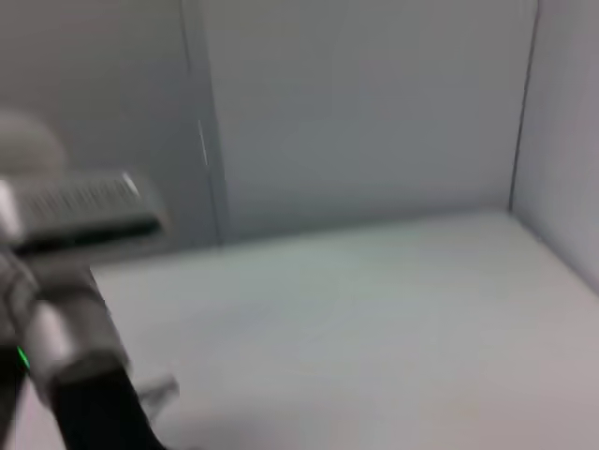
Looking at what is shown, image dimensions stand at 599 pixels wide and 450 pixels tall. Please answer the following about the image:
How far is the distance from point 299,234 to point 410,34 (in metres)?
0.282

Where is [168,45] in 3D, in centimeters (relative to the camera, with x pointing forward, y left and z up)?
(70.8, 17.1, 22.4)

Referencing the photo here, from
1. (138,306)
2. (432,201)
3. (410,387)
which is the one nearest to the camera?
(410,387)

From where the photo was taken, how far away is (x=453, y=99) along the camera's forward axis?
69.2cm

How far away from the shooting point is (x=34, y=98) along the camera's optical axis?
71.9cm

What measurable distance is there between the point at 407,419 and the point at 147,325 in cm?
28.7

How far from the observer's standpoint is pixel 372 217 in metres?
0.758

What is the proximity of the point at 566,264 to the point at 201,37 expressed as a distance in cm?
48.2

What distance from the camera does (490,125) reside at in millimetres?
714

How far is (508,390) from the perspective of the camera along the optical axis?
1.601ft

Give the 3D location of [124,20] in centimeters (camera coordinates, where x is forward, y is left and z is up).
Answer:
(69.2, 22.0, 24.9)

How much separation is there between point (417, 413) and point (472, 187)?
37.6 cm

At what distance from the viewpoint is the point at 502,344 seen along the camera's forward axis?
53.7 centimetres

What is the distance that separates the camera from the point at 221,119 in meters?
0.678

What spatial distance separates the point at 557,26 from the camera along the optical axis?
616 millimetres

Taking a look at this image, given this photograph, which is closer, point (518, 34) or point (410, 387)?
point (410, 387)

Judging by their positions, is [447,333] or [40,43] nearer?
[447,333]

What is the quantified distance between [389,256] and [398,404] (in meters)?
0.227

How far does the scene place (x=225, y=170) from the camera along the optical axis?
0.713 m

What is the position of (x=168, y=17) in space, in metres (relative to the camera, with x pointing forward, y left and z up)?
(0.685, 0.165, 0.250)

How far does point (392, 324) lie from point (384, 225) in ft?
0.641

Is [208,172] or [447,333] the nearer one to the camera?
[447,333]

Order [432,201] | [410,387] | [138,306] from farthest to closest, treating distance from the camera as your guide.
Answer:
1. [432,201]
2. [138,306]
3. [410,387]
